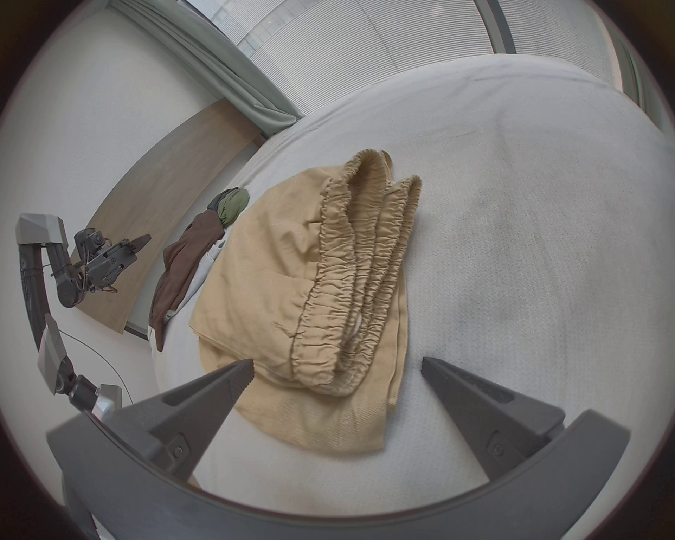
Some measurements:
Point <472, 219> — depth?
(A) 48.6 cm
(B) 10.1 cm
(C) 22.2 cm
(B) 10.1 cm

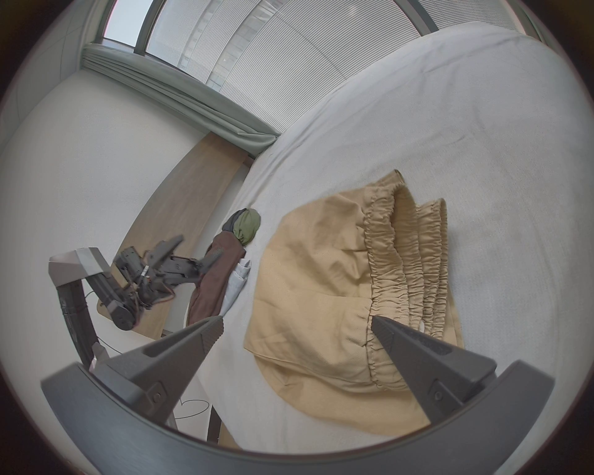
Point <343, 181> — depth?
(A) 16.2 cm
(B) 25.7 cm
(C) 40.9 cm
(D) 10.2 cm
(B) 25.7 cm

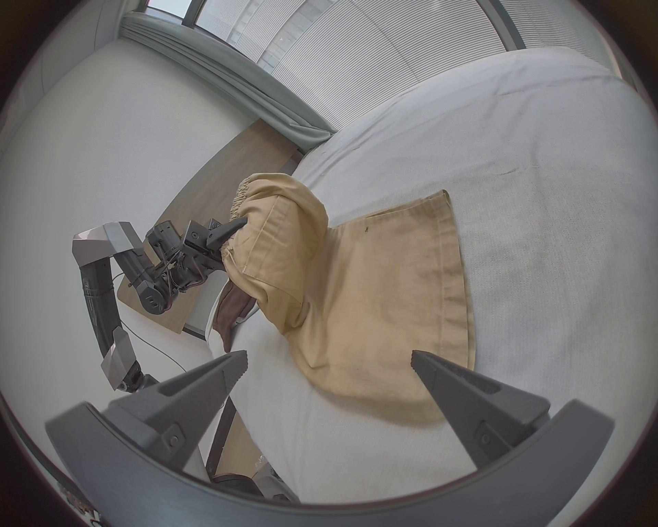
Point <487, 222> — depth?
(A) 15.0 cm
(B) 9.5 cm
(A) 15.0 cm

